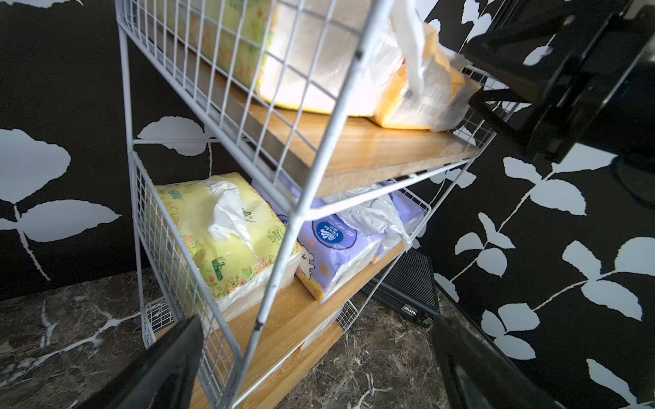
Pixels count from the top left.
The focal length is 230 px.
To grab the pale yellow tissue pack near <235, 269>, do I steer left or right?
left
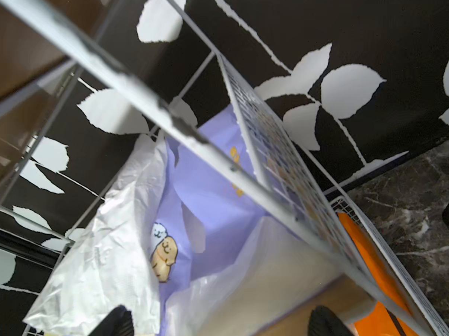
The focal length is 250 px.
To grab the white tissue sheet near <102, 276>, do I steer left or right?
left
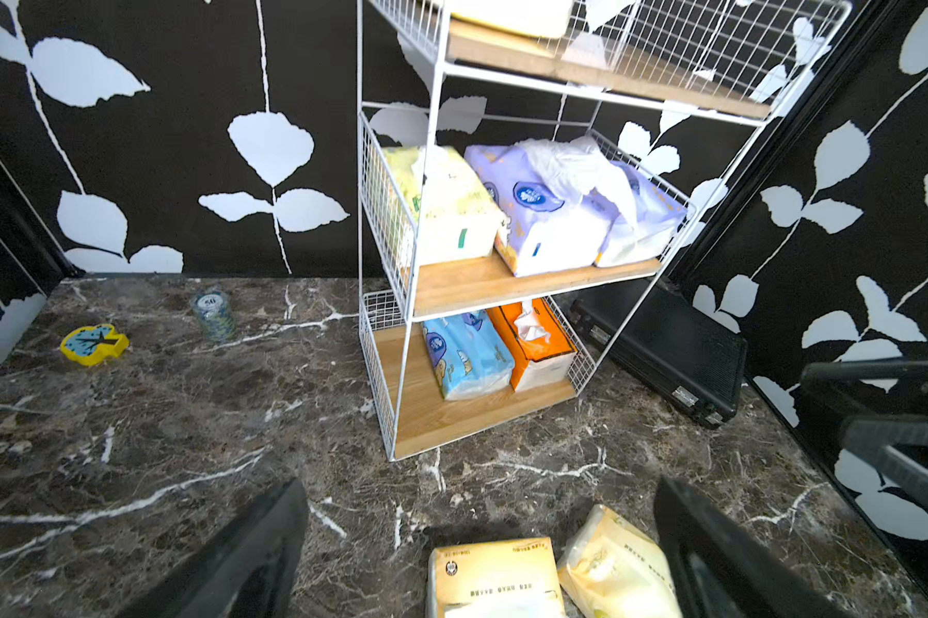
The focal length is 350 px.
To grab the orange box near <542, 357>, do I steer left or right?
right
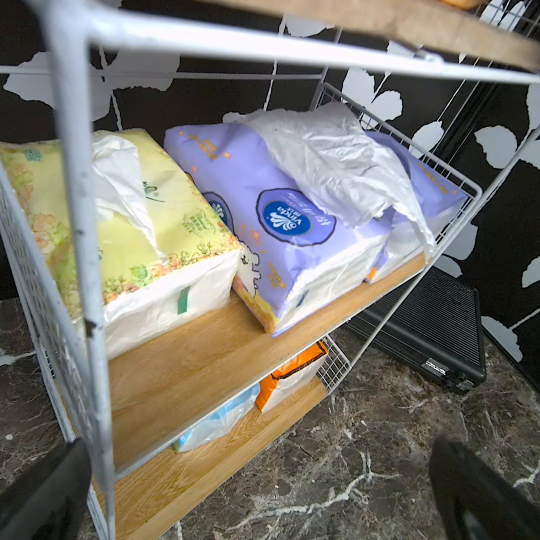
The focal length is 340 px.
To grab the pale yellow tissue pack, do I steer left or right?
left
